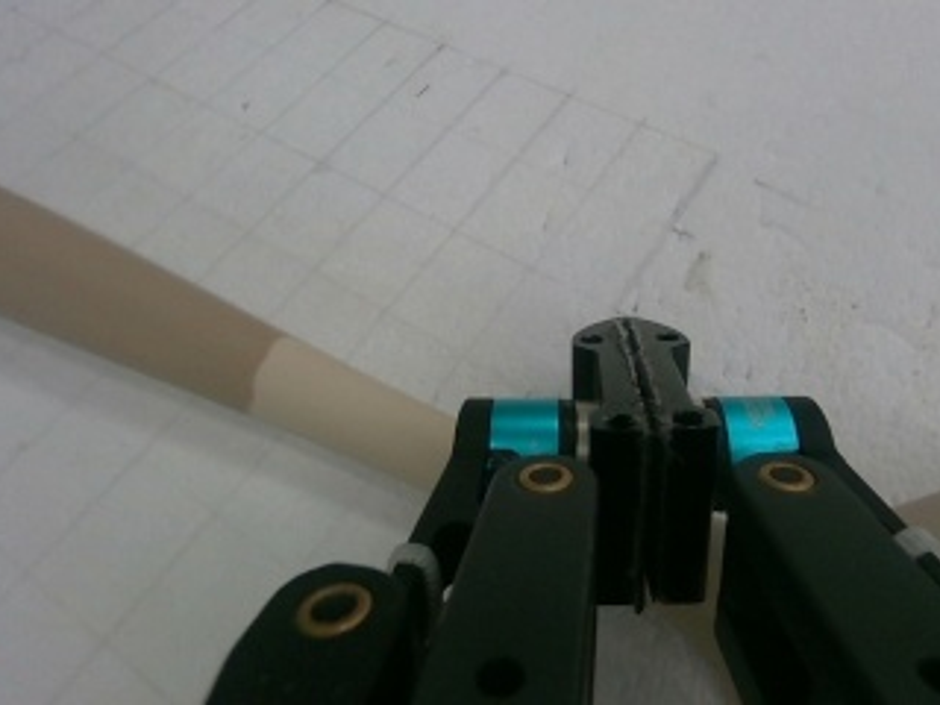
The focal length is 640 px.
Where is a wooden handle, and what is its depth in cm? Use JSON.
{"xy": [27, 265], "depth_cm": 12.7}
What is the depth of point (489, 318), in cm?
12.7
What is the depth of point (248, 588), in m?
0.10
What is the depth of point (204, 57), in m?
0.17
